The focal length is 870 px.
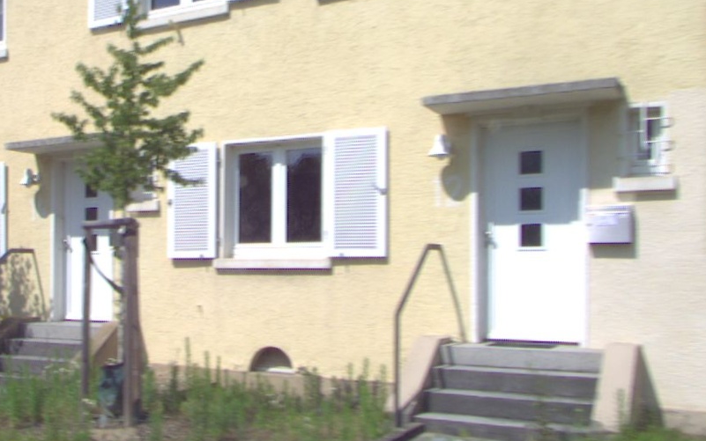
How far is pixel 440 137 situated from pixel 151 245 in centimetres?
383

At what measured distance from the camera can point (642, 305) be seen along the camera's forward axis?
8.53 metres

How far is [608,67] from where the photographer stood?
8763 millimetres

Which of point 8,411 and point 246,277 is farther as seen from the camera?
point 246,277

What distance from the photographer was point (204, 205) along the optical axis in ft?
33.6

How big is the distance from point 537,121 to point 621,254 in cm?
145

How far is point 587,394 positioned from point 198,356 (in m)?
4.42

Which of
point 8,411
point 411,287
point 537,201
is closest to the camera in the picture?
point 8,411

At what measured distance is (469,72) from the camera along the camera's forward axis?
9.22 m

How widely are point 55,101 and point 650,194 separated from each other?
287 inches

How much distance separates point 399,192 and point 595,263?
2.00 metres

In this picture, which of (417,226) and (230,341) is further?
(230,341)

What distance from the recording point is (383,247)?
9.42m

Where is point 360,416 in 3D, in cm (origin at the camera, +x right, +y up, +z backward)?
(6, -188, -875)

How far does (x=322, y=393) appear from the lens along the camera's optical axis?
955 cm

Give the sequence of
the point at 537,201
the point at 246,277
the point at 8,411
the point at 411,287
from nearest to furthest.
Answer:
the point at 8,411 < the point at 411,287 < the point at 537,201 < the point at 246,277

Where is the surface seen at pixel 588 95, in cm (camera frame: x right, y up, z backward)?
(204, 107, -844)

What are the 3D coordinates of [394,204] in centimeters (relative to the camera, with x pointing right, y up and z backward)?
(40, 16, -945)

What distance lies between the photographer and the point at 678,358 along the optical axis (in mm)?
8405

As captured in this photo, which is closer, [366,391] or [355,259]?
[366,391]

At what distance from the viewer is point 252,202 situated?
474 inches

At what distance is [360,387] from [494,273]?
1778 mm

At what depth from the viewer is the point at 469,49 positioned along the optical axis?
30.3ft
